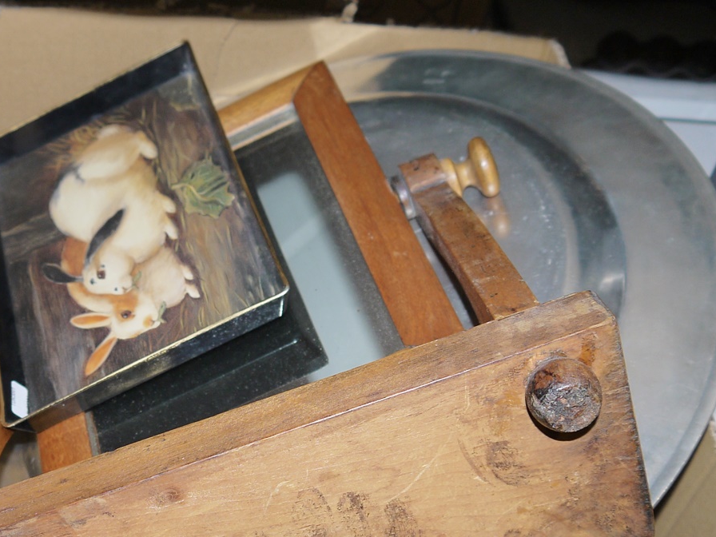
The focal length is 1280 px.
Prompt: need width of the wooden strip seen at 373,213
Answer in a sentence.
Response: That'd be about 29 mm.

